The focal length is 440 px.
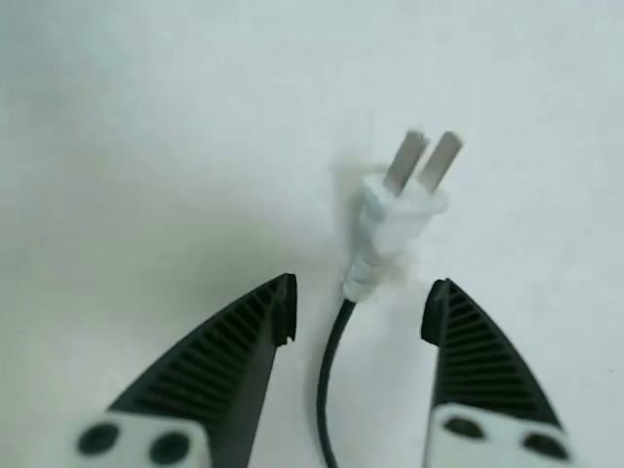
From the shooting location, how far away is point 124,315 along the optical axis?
0.17m

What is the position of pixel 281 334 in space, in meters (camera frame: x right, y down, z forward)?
(-0.007, 0.031, 0.127)

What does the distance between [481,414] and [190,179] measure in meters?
0.11

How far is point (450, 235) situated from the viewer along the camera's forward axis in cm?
15.7

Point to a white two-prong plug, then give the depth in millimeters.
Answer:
(401,205), 134 millimeters

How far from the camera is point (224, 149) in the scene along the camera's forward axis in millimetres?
146

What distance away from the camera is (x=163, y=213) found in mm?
152

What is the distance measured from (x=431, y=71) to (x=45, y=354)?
17.6 cm

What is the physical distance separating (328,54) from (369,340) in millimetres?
105

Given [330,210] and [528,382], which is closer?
[528,382]

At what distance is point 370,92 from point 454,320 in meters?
0.07

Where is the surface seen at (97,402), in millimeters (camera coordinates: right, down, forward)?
(-85, 71, 181)

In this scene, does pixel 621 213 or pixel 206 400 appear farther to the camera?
pixel 621 213

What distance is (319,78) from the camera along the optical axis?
0.458 feet

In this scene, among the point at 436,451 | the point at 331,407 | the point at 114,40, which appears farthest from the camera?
the point at 331,407

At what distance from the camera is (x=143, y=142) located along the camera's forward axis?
145 mm

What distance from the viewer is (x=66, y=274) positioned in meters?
0.16

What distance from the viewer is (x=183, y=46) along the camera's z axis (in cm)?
13.5
